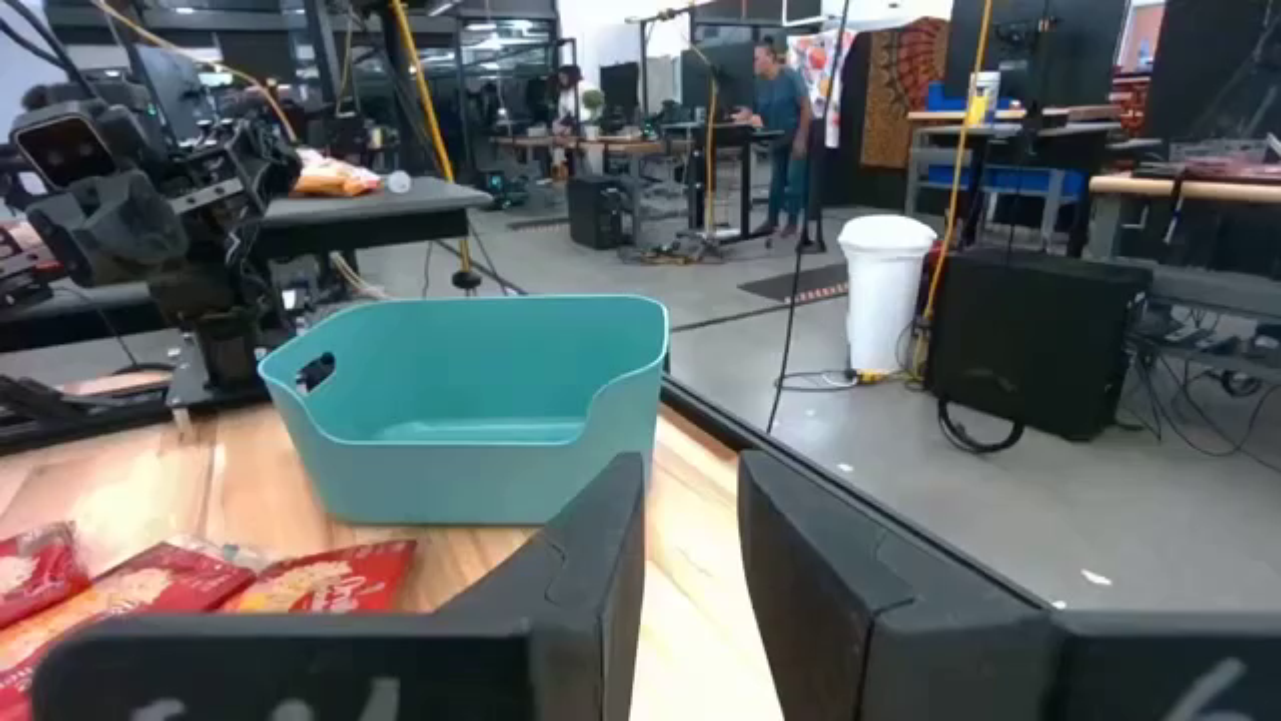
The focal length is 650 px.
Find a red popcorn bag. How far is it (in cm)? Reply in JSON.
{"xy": [335, 581], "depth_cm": 38.1}
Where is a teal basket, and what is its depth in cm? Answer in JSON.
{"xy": [483, 399], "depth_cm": 59.4}
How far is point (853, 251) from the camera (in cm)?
250.8
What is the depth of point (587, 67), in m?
5.305
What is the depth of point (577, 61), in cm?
517.5
